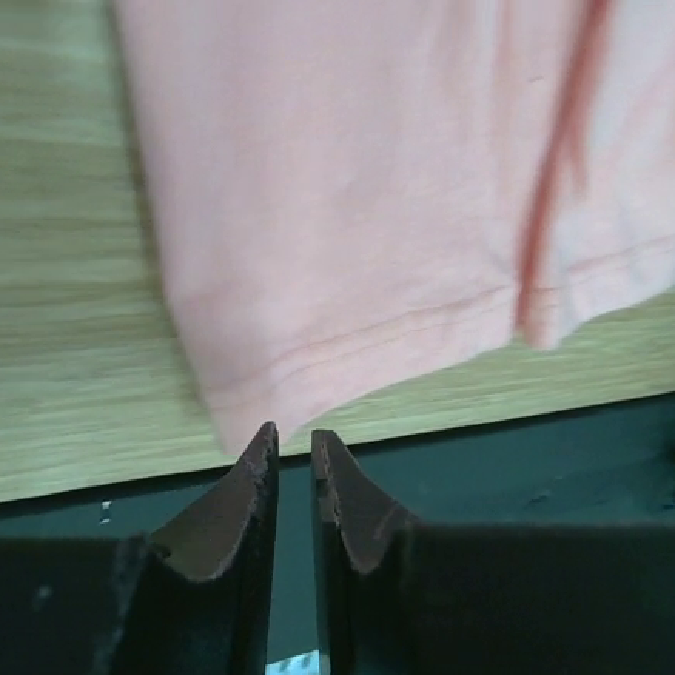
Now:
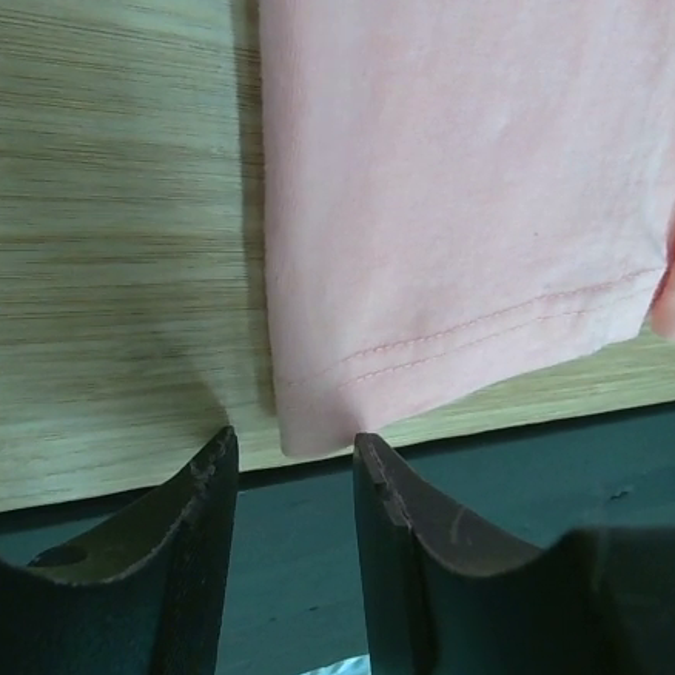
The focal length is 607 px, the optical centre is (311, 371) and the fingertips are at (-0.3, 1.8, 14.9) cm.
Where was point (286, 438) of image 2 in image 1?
[221, 440]
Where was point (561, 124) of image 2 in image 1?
[395, 177]
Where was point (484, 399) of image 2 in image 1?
[380, 409]
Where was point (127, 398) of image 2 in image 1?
[63, 410]
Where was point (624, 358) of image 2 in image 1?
[510, 370]
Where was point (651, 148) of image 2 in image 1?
[477, 192]
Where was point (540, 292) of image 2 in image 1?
[407, 308]
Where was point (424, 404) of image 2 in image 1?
[318, 408]
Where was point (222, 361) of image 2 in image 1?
[141, 379]
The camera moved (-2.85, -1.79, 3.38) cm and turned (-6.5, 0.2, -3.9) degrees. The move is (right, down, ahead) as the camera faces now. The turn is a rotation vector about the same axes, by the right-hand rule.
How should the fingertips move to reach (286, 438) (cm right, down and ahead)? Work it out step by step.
In image 1: (221, 440)
Lens distortion: small
Corrected for the turn = (221, 440) rotated by (6.5, -0.2, 3.9) degrees = (217, 365)
Parallax in y = 365 - 438 = -73 px
Pixels from centre = 365 - 371 = -6 px
Depth = (focal length * move down - pixels from centre * move ahead) / parallax = (607 * (-1.79) - (-6) * 3.38) / (-73) = (-1086.53 - (-20.28)) / (-73) = -1066.25 / (-73) = 14.6 cm
Right of the camera = (x - centre x) * depth / focal length = (286 - 311) * 14.6 / 607 = -0.6 cm
Down from the camera = (y - centre y) * depth / focal length = (438 - 371) * 14.6 / 607 = 1.6 cm
Offset = (right, down, depth) - fingertips = (-0.6, 1.6, 14.6) - (-0.3, 1.8, 14.9) = (-0.3, -0.2, -0.3) cm
Between the fingers? yes
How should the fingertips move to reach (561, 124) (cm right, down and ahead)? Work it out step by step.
In image 1: (395, 177)
Lens distortion: small
Corrected for the turn = (395, 177) rotated by (6.5, -0.2, 3.9) degrees = (412, 105)
Parallax in x = 412 - 561 = -149 px
Pixels from centre = 412 - 311 = 101 px
Depth = (focal length * move right - pixels from centre * move ahead) / parallax = (607 * (-2.85) - 101 * 3.38) / (-149) = (-1729.95 - 341.38) / (-149) = -2071.33 / (-149) = 13.9 cm
Right of the camera = (x - centre x) * depth / focal length = (561 - 311) * 13.9 / 607 = 5.7 cm
Down from the camera = (y - centre y) * depth / focal length = (124 - 371) * 13.9 / 607 = -5.7 cm
Offset = (right, down, depth) - fingertips = (5.7, -5.7, 13.9) - (-0.3, 1.8, 14.9) = (6.0, -7.5, -1.0) cm
Between the fingers? no
